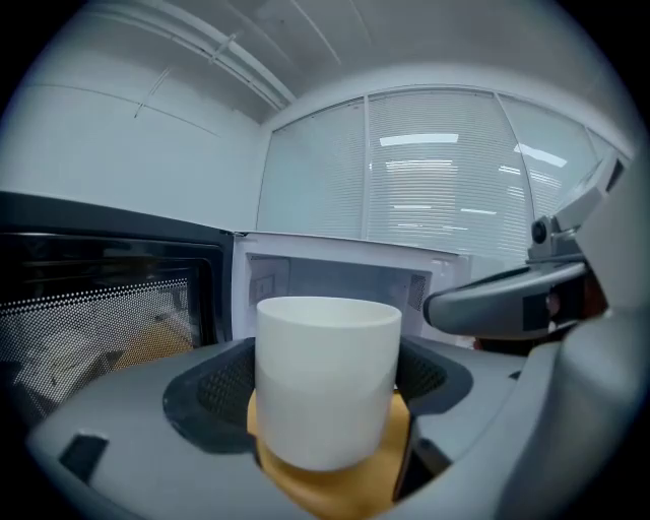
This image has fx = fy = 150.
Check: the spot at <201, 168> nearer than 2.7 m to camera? yes
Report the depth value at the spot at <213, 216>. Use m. Approximately 1.340 m.
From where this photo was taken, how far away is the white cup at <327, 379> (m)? Depth: 0.039 m.
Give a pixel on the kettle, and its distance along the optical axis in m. This photo doesn't show any kettle.
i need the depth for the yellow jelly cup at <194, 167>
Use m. I don't see a yellow jelly cup.
